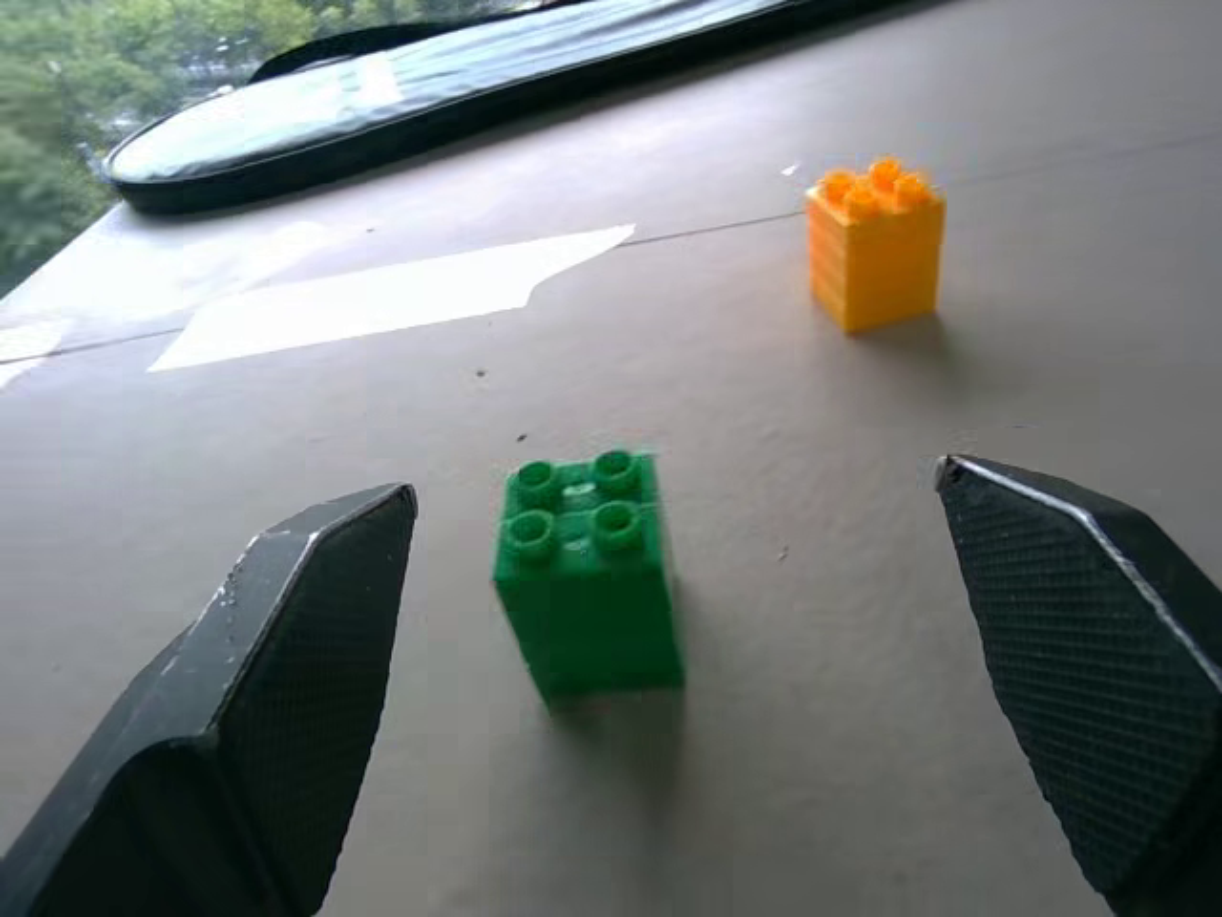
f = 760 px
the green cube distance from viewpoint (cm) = 13
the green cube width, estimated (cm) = 3
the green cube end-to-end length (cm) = 5
